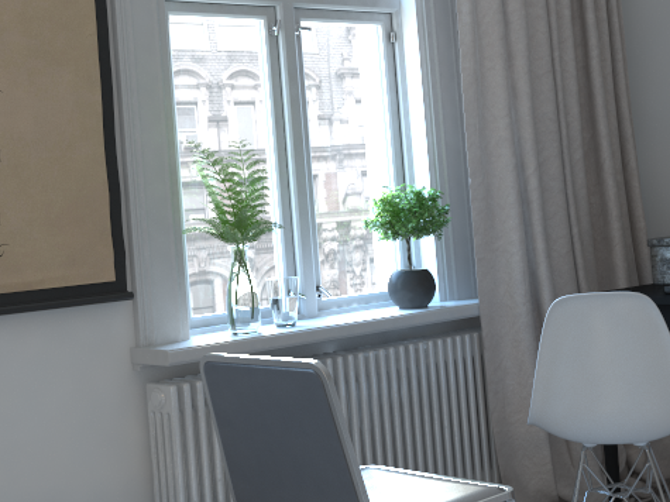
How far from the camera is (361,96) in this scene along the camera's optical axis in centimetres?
423

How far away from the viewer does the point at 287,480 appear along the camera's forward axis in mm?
2644

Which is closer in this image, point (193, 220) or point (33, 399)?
point (33, 399)

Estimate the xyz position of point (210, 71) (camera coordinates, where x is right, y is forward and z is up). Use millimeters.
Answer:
(-381, 3808, 553)

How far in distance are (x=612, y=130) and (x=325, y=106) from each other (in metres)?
1.10

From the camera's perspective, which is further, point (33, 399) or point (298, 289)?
point (298, 289)

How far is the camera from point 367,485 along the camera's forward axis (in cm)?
290

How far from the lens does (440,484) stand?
2854 mm

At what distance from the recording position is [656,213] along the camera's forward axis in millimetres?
4674

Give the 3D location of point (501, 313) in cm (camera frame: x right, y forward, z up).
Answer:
(54, 417, -20)

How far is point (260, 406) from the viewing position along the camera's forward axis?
2.63 m

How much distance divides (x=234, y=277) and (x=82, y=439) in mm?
630

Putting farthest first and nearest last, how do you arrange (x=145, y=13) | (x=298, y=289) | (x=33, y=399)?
(x=298, y=289) → (x=145, y=13) → (x=33, y=399)

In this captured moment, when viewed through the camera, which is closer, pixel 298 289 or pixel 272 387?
pixel 272 387

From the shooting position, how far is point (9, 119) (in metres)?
3.17

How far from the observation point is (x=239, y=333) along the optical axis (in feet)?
11.8

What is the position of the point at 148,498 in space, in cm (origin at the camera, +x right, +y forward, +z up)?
(-52, 347, -68)

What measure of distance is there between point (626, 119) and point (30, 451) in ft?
8.10

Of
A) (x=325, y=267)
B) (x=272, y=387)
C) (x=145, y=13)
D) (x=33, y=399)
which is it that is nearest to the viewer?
(x=272, y=387)

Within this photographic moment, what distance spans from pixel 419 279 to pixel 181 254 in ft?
2.82

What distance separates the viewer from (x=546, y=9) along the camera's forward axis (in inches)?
169

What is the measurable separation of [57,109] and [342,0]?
123 cm

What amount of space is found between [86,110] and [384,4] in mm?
1330
